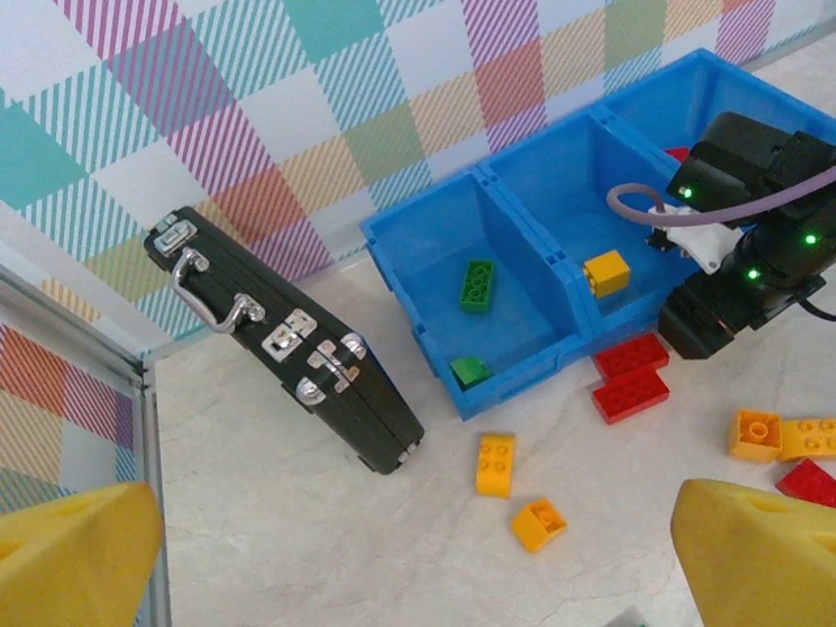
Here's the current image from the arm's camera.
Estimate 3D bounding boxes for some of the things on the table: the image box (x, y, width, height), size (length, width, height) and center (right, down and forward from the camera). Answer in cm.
- black case: [144, 208, 281, 266], [27.8, 6.7, 22.9], [-13.0, 3.6, 51.5] cm

